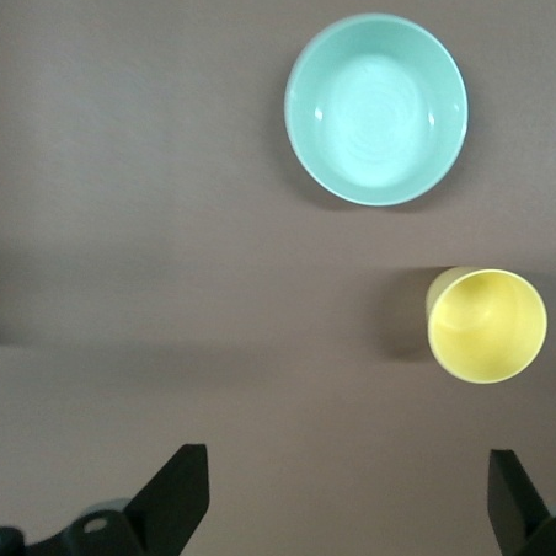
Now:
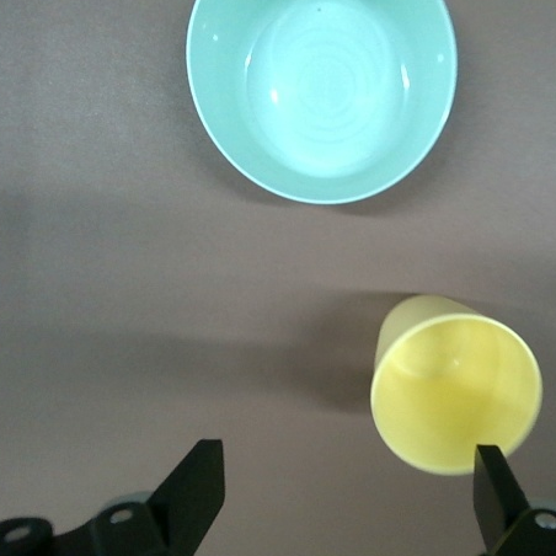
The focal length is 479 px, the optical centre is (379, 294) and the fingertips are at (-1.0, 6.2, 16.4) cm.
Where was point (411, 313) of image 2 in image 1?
[449, 276]
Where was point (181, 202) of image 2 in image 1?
[277, 214]
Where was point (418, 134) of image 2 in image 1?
[444, 150]
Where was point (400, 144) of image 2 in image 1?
[431, 158]
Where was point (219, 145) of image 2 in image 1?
[307, 168]
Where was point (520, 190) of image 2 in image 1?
[522, 183]
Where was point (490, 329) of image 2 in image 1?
[507, 280]
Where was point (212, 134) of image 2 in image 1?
[302, 160]
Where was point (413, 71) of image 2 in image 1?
[436, 106]
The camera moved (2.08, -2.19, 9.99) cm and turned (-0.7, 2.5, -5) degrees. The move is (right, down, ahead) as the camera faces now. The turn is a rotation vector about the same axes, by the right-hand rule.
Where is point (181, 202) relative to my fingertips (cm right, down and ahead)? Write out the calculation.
Match in image 1: (277, 214)
Lens distortion: small
Corrected for the turn = (277, 214) rotated by (0.7, -2.5, 5) degrees = (262, 198)
Parallax in x = 262 - 181 = 81 px
Pixels from centre = 262 - 379 = -117 px
Depth = (focal length * move right - pixels from centre * move ahead) / parallax = (479 * 2.08 - (-117) * 9.99) / 81 = (996.32 - (-1168.83)) / 81 = 2165.15 / 81 = 26.7 cm
Right of the camera = (x - centre x) * depth / focal length = (181 - 379) * 26.7 / 479 = -11.0 cm
Down from the camera = (y - centre y) * depth / focal length = (202 - 294) * 26.7 / 479 = -5.1 cm
Offset = (right, down, depth) - fingertips = (-11.0, -5.1, 26.7) - (-1.0, 6.2, 16.4) = (-10.0, -11.3, 10.3) cm
Is that point where the fingertips would close? no
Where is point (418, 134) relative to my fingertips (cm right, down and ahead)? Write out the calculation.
Match in image 1: (444, 150)
Lens distortion: small, but there's too little parallax to triangulate reliably
Estimated depth: about 23.7 cm
Right of the camera = (x - centre x) * depth / focal length = (418 - 379) * 23.7 / 479 = 1.9 cm
Down from the camera = (y - centre y) * depth / focal length = (134 - 294) * 23.7 / 479 = -7.9 cm
Offset = (right, down, depth) - fingertips = (1.9, -7.9, 23.7) - (-1.0, 6.2, 16.4) = (2.9, -14.1, 7.3) cm
Is that point where the fingertips would close? no
